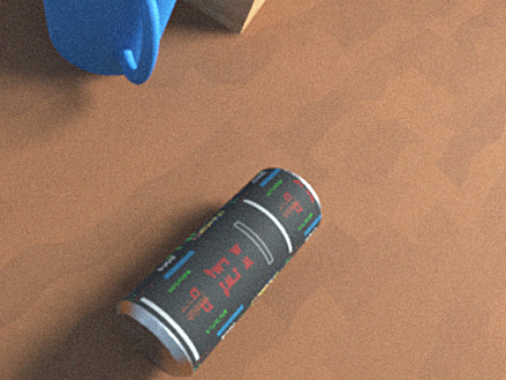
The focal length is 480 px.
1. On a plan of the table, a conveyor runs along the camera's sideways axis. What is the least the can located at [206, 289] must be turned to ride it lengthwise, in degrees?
51 degrees.
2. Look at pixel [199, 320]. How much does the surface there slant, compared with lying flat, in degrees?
24 degrees.
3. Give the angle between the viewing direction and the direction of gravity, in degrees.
36 degrees.
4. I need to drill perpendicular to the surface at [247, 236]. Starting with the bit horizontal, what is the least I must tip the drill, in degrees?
86 degrees.
